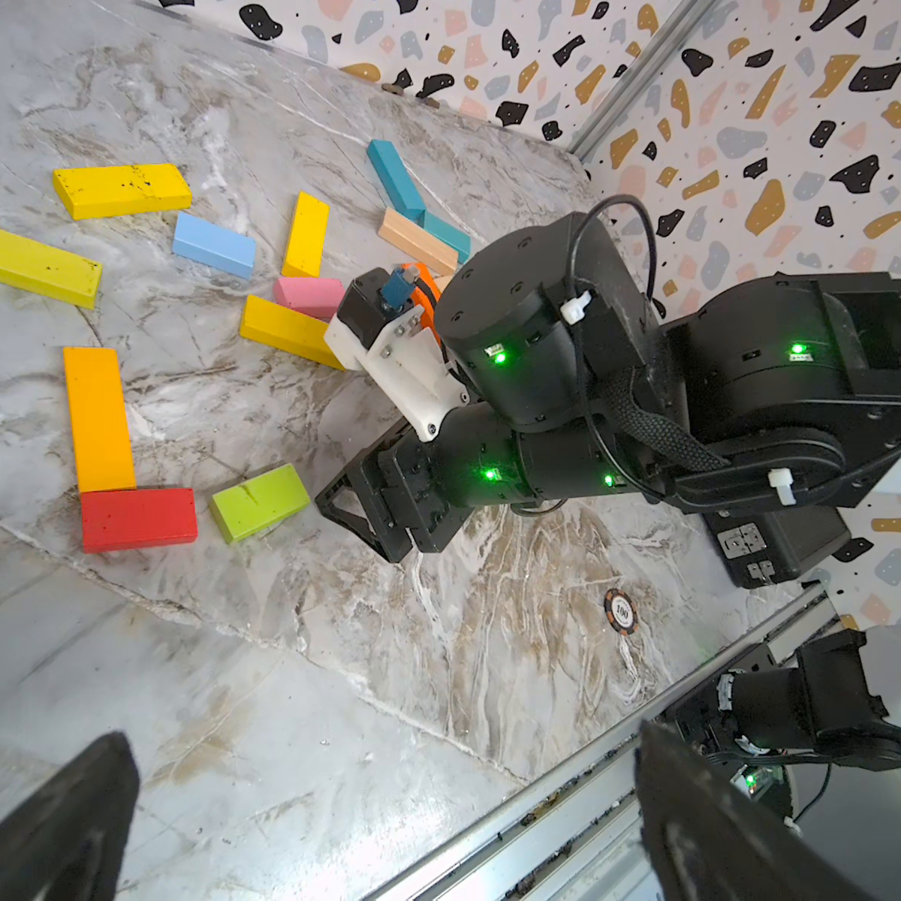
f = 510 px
| end-effector offset to the blue block at 204,242 | 0.14 m left; 0.06 m up; 0.36 m forward. |
| the red block at 144,517 forward offset from the fingertips along the tool axis | 0.19 m. |
| the green block at 254,504 left-right relation to gripper | Left. |
| tool tip to the green block at 254,504 along axis | 0.22 m. |
| the red block at 144,517 left/right of gripper | Left. |
